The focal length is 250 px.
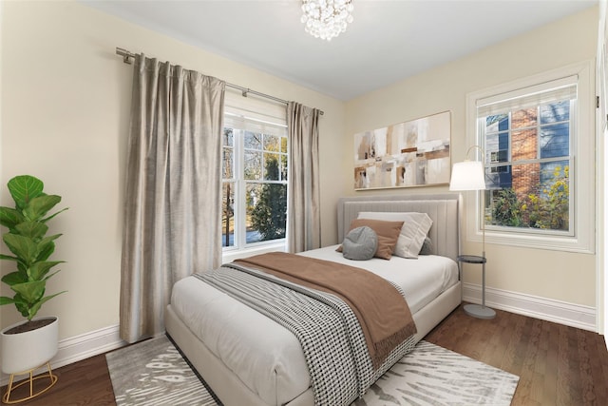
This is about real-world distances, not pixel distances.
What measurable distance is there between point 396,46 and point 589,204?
2.28 m

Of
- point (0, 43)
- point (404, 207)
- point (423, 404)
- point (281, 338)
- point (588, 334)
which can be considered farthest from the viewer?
point (404, 207)

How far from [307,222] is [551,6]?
3.11 meters

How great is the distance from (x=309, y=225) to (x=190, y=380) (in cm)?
216

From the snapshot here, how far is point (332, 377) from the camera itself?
3.97 ft

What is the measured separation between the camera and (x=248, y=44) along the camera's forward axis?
263cm

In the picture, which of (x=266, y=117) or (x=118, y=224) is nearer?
(x=118, y=224)

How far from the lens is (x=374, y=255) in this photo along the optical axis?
101 inches

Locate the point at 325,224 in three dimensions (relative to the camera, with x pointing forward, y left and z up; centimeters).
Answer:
(388, -33, -33)

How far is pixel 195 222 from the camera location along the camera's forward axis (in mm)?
2479

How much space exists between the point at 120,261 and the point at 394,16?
3196 millimetres

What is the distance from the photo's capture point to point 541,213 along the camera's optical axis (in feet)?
8.27

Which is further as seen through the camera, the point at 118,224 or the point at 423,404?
the point at 118,224

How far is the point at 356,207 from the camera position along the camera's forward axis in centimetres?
359

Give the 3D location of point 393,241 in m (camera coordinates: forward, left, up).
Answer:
(2.61, -0.93, -0.40)

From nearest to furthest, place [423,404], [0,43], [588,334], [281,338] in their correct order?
[281,338] < [423,404] < [0,43] < [588,334]

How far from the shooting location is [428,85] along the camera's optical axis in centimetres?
316

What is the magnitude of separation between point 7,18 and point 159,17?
98cm

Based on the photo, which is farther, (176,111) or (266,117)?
(266,117)

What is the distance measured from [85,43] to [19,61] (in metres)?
0.45

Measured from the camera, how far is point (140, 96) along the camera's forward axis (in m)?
2.16

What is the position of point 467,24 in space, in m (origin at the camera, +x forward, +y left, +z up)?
(2.35, -1.52, 1.66)

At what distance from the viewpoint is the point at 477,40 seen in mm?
2590
